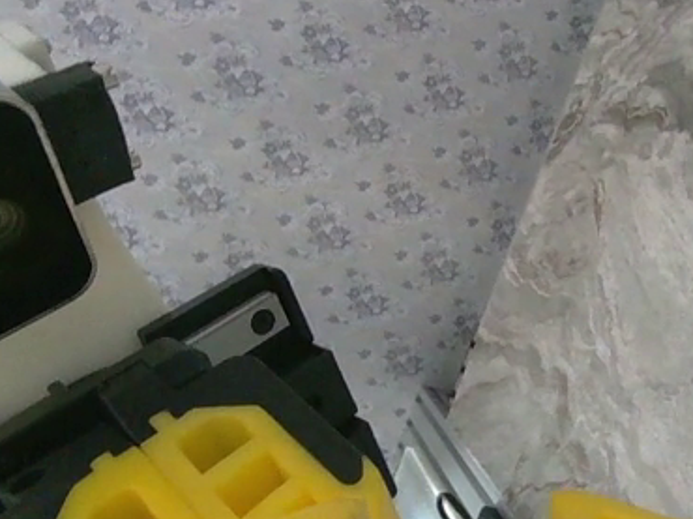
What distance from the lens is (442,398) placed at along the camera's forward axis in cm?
82.0

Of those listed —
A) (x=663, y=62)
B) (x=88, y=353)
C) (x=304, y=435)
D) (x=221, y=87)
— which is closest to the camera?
(x=304, y=435)

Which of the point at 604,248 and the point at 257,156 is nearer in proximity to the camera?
the point at 604,248

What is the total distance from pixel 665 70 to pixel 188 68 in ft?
1.360

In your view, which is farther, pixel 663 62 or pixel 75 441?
pixel 663 62

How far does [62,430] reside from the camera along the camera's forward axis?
13.5 cm

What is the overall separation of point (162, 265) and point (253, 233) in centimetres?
9.0

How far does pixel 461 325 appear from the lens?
817mm

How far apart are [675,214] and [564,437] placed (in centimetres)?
19.3

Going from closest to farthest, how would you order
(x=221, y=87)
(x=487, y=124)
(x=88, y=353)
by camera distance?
(x=88, y=353) → (x=221, y=87) → (x=487, y=124)

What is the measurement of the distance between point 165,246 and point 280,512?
63.4 centimetres

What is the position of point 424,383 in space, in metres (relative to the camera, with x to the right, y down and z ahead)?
(0.089, 0.140, 0.827)

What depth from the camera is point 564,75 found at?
75.7 centimetres

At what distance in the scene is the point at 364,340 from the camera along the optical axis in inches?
31.30

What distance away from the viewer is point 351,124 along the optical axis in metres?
0.725

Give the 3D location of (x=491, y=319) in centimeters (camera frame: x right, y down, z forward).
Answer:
(14.4, 6.0, 71.6)

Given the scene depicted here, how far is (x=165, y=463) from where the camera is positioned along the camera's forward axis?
11.9 centimetres

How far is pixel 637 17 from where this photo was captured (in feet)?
1.995

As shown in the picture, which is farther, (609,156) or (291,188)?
(291,188)

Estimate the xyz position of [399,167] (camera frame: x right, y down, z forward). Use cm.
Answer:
(5.6, -9.4, 74.9)

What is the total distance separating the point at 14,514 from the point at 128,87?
604mm

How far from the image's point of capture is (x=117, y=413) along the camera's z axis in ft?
0.426

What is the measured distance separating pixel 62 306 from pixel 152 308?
2.3cm
